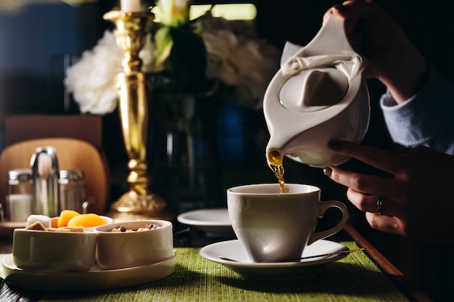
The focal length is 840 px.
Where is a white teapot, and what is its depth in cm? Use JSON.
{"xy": [317, 98], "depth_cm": 88.2}
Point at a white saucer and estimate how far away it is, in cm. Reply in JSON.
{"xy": [273, 267], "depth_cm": 80.4}
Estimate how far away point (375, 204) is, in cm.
97.5
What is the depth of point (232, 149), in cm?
158.1
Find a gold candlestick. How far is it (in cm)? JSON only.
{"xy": [134, 118], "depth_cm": 125.7}
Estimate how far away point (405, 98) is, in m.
1.371
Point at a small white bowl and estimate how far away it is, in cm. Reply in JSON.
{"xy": [54, 250], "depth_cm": 80.6}
